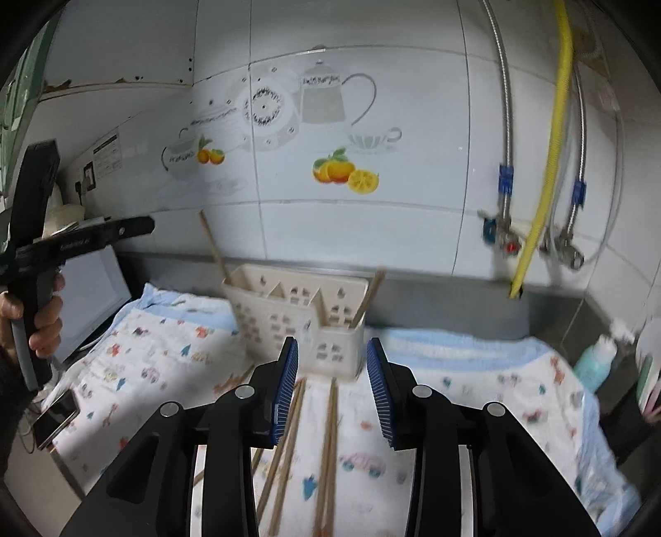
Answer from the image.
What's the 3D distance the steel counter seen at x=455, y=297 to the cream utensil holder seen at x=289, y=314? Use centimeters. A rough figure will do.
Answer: 27
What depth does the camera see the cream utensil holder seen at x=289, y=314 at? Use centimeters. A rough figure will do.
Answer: 31
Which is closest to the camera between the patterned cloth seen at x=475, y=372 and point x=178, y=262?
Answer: patterned cloth seen at x=475, y=372
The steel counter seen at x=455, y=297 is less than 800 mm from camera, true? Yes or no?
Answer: Yes
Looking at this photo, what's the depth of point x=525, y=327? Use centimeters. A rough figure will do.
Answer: 37
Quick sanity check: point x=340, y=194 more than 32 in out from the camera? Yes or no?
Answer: No
